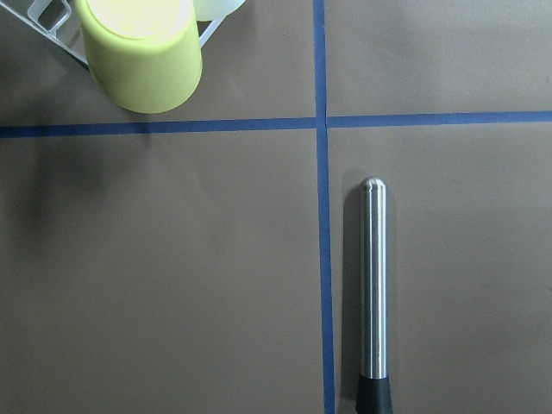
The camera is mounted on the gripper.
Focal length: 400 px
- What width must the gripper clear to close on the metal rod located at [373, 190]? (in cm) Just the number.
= 2.1
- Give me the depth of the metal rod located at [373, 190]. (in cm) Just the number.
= 34.4
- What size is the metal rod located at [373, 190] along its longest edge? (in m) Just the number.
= 0.174
